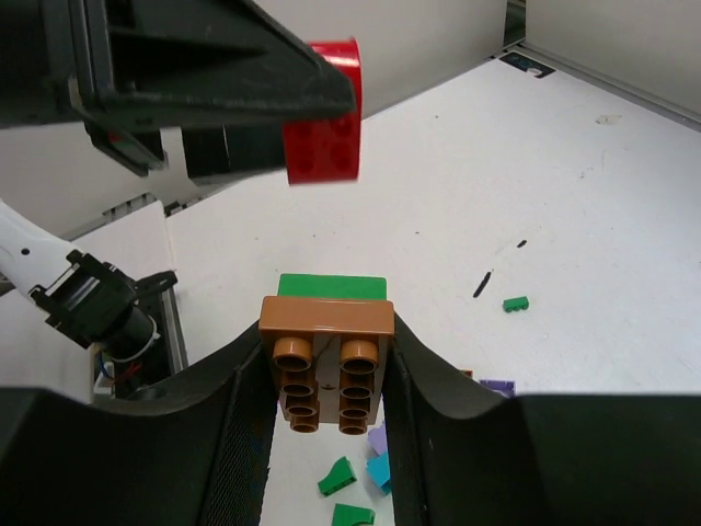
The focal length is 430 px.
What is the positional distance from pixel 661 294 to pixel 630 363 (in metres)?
0.09

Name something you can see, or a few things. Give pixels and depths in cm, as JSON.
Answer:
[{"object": "studded brick", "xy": [329, 367], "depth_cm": 11.7}, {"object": "block", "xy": [332, 286], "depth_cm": 12.5}]

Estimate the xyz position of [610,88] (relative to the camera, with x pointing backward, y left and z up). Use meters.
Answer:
(-0.642, -0.393, 0.274)

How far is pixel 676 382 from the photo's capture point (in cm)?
36.5

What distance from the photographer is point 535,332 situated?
16.76 inches

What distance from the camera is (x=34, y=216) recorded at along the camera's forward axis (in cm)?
71.2

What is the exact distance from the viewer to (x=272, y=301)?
4.29 inches

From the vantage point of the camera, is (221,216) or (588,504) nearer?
(588,504)

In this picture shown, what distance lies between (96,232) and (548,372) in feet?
2.33

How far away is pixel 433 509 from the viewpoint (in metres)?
0.07

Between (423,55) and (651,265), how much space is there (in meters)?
0.56

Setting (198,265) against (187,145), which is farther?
(198,265)

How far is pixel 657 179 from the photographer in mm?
510

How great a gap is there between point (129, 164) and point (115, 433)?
0.529 feet

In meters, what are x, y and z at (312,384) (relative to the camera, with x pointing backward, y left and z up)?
(-0.119, 0.011, -0.032)

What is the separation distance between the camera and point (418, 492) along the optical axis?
0.07 m

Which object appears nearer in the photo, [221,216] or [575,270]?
[575,270]

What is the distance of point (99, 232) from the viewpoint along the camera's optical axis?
0.72m
